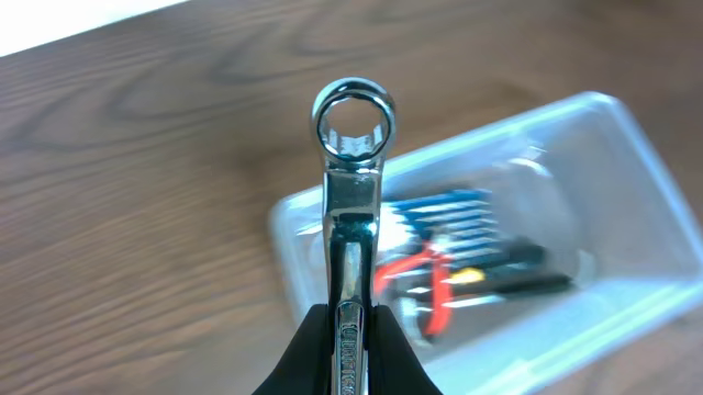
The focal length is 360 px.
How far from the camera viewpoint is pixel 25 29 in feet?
1.154

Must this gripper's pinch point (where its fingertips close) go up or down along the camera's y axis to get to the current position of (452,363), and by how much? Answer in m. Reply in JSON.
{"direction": "down", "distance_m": 0.123}

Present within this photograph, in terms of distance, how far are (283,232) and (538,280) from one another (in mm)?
260

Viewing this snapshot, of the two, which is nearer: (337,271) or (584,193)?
(337,271)

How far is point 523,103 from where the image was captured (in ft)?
1.372

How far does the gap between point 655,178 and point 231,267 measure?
381 millimetres

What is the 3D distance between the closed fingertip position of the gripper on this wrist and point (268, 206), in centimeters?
27.1

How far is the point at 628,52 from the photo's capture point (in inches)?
18.03

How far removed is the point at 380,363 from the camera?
6.4 centimetres

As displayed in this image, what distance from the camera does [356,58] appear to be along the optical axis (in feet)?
1.335

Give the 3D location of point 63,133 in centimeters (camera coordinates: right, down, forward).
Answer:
(-28.5, -6.4, 34.6)

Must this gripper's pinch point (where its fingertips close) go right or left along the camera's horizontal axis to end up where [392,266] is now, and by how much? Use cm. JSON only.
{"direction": "right", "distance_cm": 3.7}

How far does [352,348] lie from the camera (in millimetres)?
84

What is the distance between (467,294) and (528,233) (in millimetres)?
99

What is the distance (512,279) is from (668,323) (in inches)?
7.01

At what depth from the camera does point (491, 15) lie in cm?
44.7

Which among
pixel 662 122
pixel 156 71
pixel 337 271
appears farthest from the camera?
pixel 662 122

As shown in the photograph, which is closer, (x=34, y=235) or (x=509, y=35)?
(x=34, y=235)

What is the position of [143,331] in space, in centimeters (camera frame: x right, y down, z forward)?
(-18.5, 11.8, 31.1)

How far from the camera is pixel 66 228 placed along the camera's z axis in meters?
0.325

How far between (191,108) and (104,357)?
244 millimetres

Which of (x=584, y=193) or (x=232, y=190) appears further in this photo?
(x=584, y=193)

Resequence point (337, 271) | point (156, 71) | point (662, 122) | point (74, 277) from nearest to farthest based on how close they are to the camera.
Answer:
point (337, 271)
point (74, 277)
point (156, 71)
point (662, 122)

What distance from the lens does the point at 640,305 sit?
371 millimetres

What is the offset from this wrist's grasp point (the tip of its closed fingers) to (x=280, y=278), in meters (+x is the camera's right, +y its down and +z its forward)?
(-0.067, 0.042, 0.241)

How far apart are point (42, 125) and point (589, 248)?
0.574 metres

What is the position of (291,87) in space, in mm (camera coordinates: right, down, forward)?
(-67, -121, 388)
